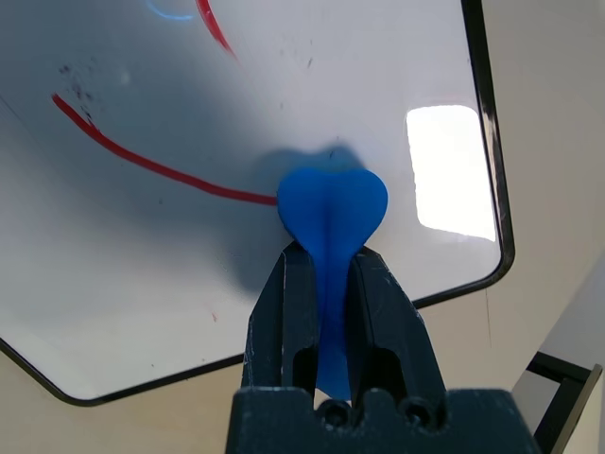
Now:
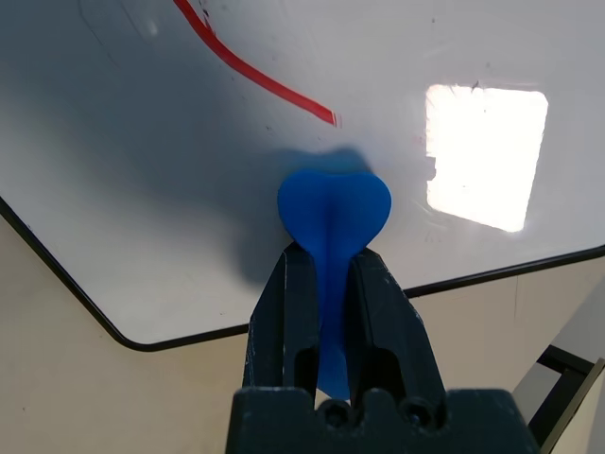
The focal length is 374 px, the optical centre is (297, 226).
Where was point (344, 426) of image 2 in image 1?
on the gripper
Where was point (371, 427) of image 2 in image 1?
on the gripper
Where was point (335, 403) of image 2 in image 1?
on the gripper
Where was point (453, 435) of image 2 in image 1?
on the gripper
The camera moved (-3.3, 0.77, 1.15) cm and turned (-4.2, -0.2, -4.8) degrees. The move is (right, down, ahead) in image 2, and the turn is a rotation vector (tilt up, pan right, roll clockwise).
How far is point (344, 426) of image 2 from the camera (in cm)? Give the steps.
In image 1: it moves with the camera, so can't triangulate
Depth by eye ≈ 6.1 cm
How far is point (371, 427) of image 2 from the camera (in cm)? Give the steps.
In image 1: it moves with the camera, so can't triangulate
Depth by eye ≈ 5.8 cm
